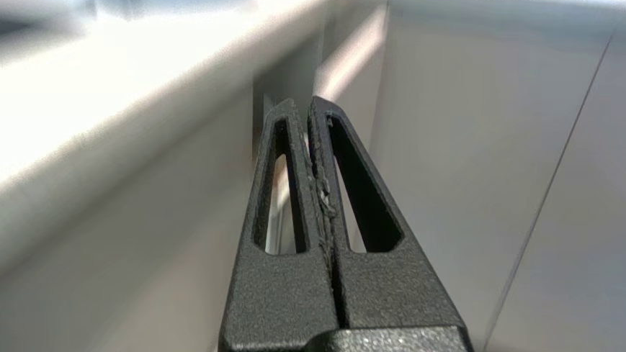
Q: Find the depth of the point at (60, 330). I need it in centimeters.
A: approx. 29.7 centimeters
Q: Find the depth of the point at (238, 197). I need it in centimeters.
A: approx. 52.7 centimeters
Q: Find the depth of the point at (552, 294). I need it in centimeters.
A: approx. 91.8 centimeters
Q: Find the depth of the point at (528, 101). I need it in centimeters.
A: approx. 75.2 centimeters
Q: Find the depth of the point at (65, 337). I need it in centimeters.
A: approx. 30.5 centimeters
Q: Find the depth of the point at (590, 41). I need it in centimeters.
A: approx. 68.1 centimeters
